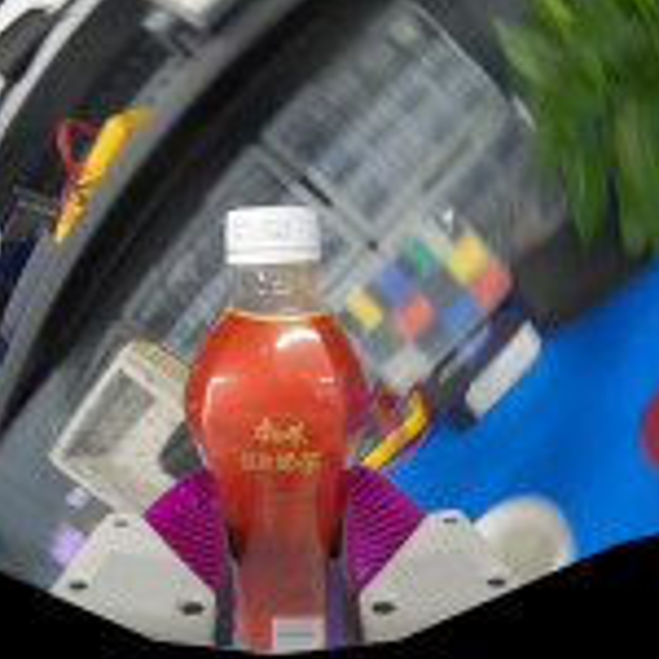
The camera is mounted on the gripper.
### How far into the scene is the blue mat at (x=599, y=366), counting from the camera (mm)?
The blue mat at (x=599, y=366) sits about 319 mm away.

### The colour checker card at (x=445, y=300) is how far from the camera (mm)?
The depth is 436 mm.

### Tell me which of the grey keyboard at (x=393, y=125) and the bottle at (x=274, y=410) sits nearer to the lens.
It's the bottle.

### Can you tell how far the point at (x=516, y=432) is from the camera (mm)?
366 mm.

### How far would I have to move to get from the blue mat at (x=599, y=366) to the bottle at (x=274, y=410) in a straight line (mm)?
Around 374 mm.

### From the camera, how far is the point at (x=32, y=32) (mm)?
The camera is 232 mm from the point at (x=32, y=32).

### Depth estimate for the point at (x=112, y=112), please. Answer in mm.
Close to 476 mm.

